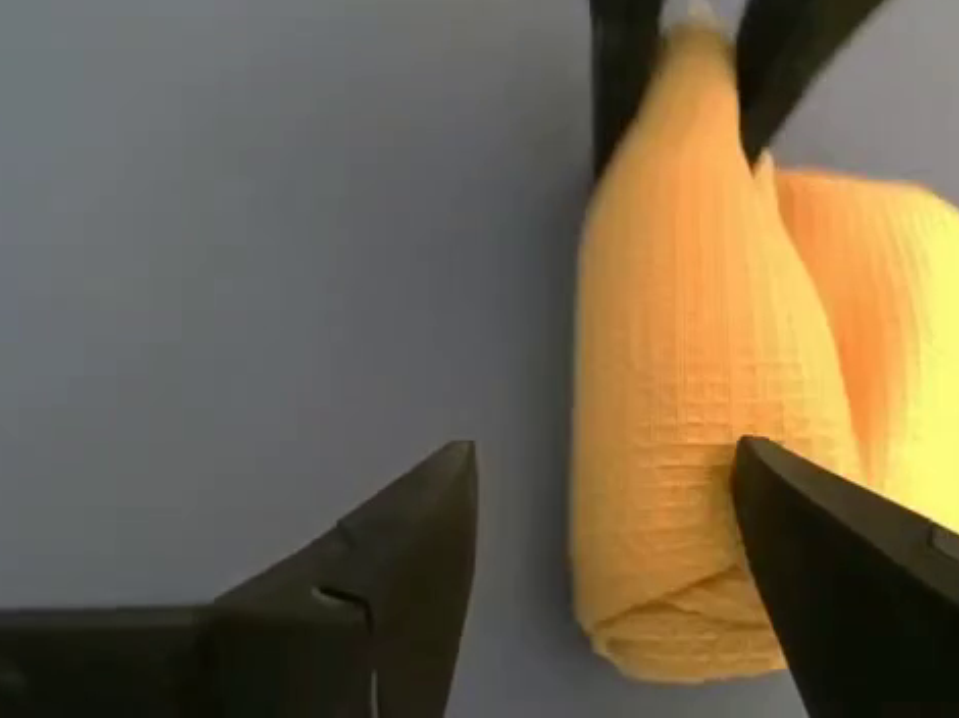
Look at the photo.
Input: Going 0.5 inches along the direction the fingers point: short of the towel @ column 811, row 313 still?
Output: Yes
Input: Find how much the towel @ column 811, row 313 is above or below the end effector axis, per the wrist camera. Answer in inches.
Output: 0.7 up
Input: Sideways distance, fingertips to the towel @ column 811, row 313 in inches?
Output: 1.6 right
